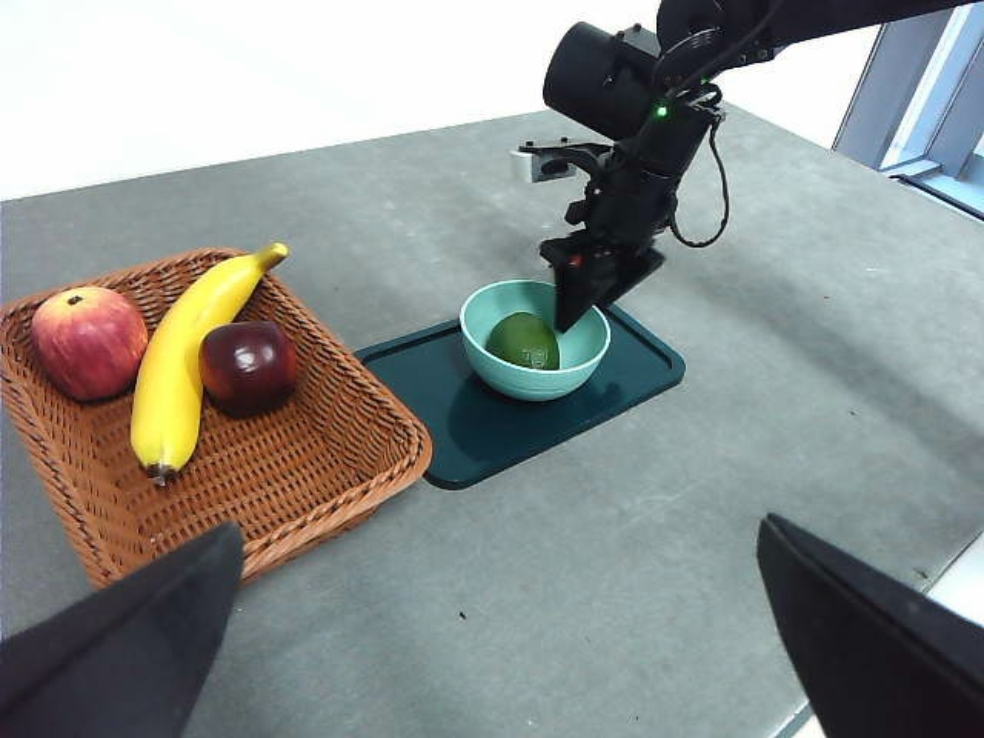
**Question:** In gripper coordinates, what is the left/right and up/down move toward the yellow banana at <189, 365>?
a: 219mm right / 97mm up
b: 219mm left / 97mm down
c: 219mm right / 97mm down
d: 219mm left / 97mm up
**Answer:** b

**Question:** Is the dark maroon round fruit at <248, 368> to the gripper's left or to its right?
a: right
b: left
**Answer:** b

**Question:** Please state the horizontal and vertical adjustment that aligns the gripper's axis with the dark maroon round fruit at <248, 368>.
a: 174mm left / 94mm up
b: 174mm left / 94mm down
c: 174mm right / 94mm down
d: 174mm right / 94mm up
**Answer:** b

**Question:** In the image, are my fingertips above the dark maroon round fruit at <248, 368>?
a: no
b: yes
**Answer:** a

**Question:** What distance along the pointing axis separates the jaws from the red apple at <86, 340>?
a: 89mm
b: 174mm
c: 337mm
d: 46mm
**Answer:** c

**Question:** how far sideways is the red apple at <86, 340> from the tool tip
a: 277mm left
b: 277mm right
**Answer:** a

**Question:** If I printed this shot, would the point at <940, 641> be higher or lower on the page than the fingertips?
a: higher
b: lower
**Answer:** b

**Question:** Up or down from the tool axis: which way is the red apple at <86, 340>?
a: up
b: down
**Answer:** b

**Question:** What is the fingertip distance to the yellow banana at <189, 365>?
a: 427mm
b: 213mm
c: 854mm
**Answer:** a

